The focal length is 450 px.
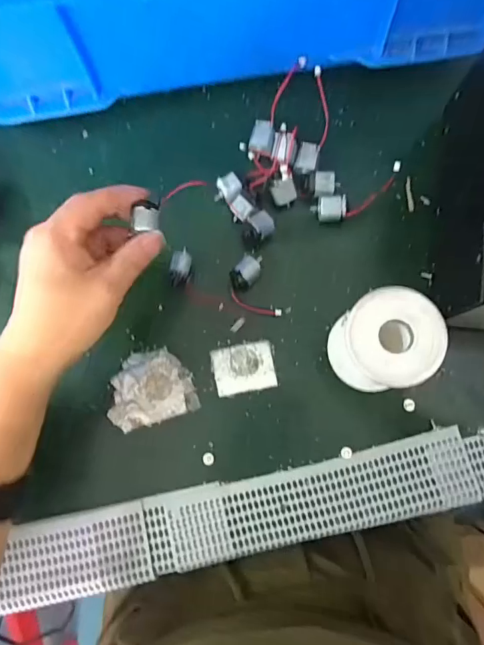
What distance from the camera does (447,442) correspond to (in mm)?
329

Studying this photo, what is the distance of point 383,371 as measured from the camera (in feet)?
0.92

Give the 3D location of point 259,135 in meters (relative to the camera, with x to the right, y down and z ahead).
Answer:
(0.014, -0.149, 0.361)

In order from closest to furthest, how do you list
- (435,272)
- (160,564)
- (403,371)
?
(403,371)
(160,564)
(435,272)

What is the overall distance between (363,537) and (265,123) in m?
0.35

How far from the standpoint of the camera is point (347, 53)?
1.166 ft

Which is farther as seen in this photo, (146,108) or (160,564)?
(146,108)

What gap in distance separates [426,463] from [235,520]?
0.15 metres

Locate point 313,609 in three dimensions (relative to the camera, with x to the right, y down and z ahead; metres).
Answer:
(0.051, 0.205, 0.311)

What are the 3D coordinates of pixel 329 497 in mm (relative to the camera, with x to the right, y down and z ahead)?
(64, 128, 322)

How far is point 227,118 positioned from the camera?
38.0cm

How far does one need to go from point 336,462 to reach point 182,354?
14.2 cm

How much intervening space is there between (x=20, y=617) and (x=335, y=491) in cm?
83.4

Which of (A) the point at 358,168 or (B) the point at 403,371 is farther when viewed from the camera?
(A) the point at 358,168

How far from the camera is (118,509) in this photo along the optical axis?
324 mm

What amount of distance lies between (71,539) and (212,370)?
158 mm

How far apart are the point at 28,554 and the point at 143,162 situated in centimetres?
30.7

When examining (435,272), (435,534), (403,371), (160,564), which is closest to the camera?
(403,371)

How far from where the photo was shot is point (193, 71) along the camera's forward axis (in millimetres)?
359

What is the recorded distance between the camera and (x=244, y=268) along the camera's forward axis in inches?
13.35

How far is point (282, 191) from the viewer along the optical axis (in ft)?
1.16

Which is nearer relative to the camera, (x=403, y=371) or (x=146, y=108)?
(x=403, y=371)

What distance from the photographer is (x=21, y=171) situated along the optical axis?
37.4cm
